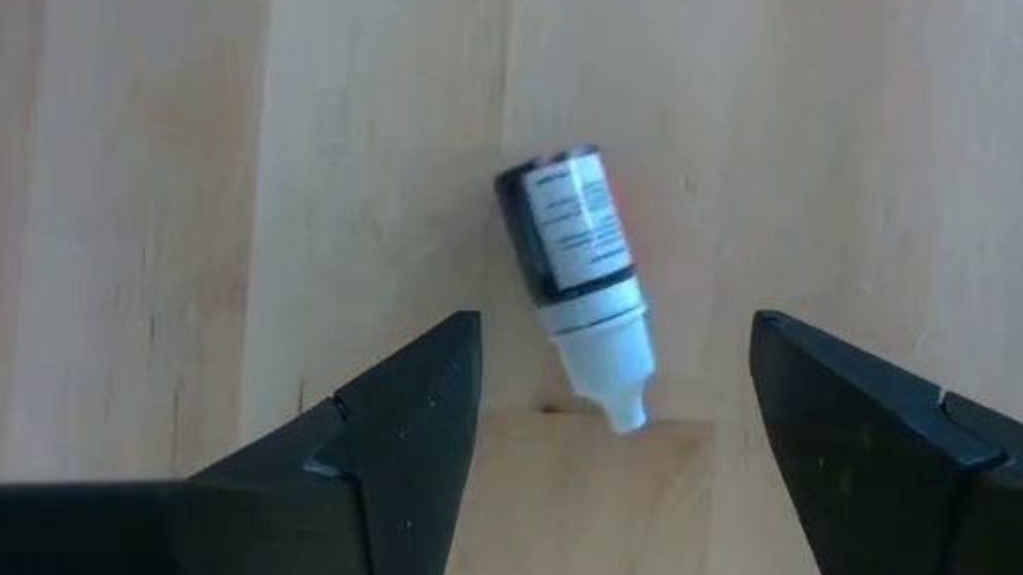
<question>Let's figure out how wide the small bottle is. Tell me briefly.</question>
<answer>Something like 1.7cm.</answer>
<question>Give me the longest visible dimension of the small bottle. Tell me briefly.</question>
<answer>Approximately 4.9cm.</answer>
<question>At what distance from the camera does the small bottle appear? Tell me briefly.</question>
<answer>Roughly 10.6cm.</answer>
